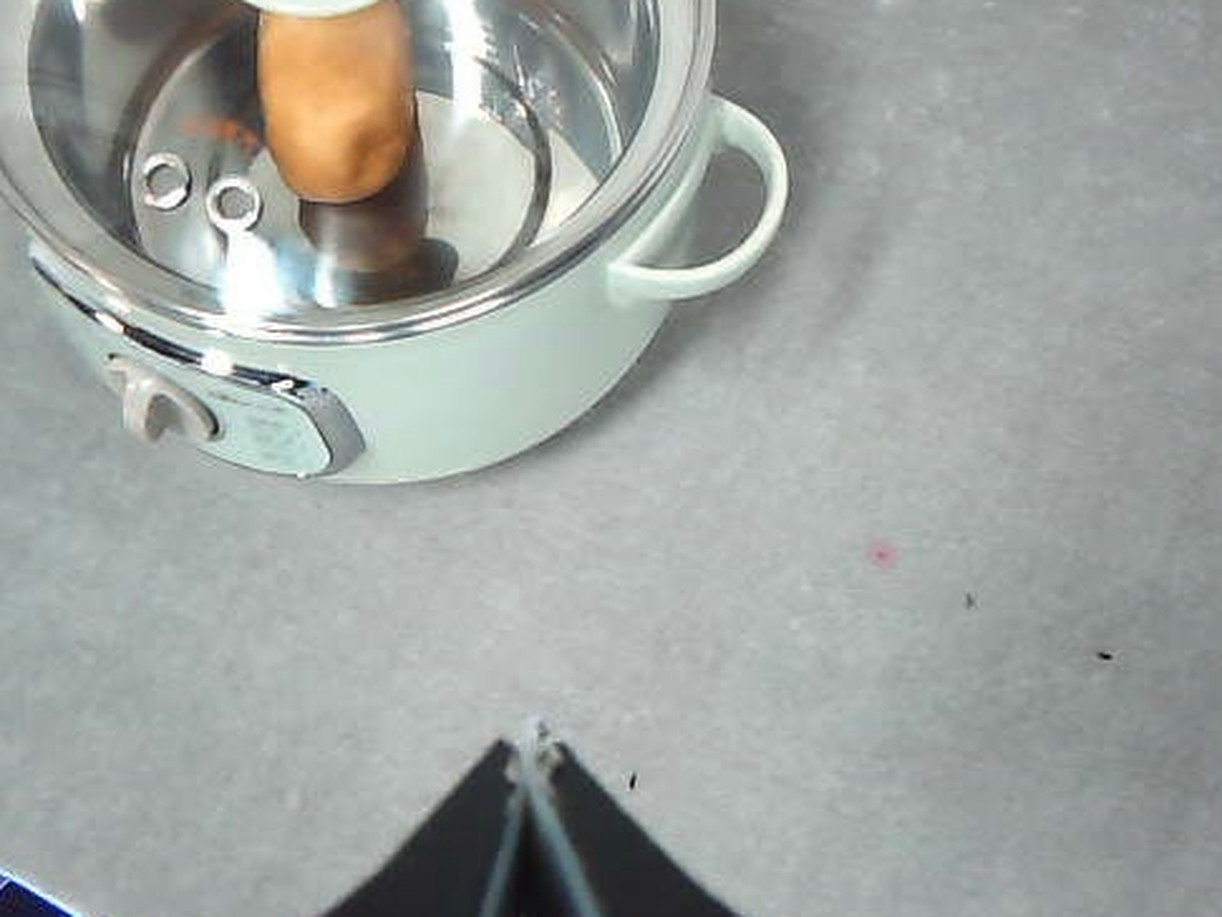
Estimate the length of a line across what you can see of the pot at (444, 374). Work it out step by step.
Real size ~ 23.4 cm
Edge pixels: (18, 215), (784, 215)
Size in the image = 784 - 18 = 766 px
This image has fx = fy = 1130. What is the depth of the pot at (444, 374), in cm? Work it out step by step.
Depth = focal length * real size / size in the image = 1130 * 23.4 / 766 = 34.5 cm
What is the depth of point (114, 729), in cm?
43.1
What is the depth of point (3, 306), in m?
0.48
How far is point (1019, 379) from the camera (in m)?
0.47
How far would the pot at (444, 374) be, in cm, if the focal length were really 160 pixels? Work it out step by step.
Depth = focal length * real size / size in the image = 160 * 23.4 / 766 = 4.9 cm
